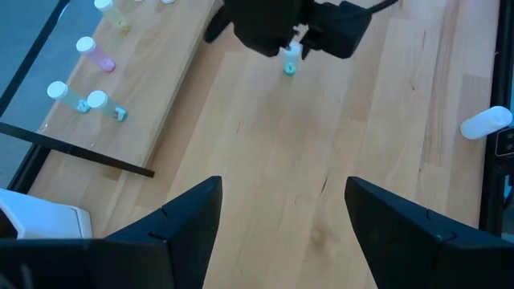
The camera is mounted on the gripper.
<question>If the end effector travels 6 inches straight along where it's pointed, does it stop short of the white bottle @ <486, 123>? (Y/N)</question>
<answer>Y.</answer>
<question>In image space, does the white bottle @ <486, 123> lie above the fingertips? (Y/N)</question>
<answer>Y.</answer>
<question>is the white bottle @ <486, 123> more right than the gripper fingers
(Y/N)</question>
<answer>Y.</answer>
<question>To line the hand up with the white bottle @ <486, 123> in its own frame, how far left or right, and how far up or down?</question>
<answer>12.6 inches to the right and 1.6 inches down.</answer>
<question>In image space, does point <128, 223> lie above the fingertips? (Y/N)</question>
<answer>N.</answer>
